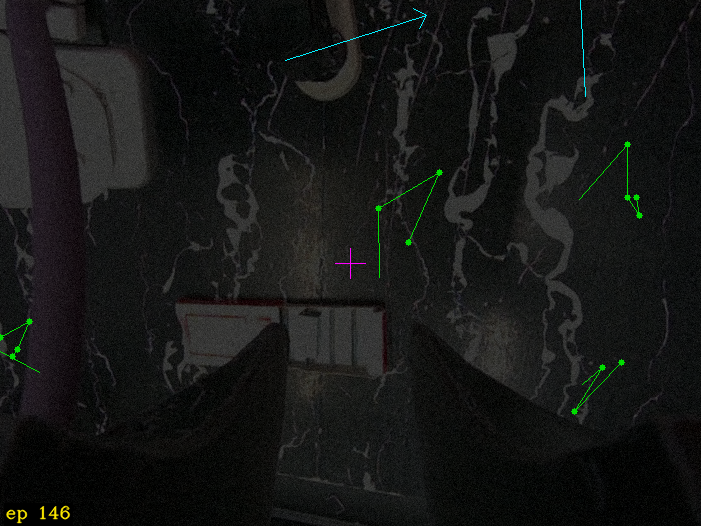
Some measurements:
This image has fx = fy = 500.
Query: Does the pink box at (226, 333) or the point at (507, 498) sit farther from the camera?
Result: I'd go with the pink box at (226, 333).
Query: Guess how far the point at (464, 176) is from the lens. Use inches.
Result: Estimated at 10.1 inches.
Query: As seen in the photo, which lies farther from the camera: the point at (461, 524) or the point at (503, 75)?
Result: The point at (503, 75) is farther.
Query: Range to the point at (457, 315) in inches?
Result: It's 10.7 inches away.
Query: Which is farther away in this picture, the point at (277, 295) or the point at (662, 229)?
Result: The point at (277, 295) is deeper.
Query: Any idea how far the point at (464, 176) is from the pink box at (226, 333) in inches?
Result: 6.4 inches
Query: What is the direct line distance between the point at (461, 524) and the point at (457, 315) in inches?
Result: My estimate is 8.0 inches.
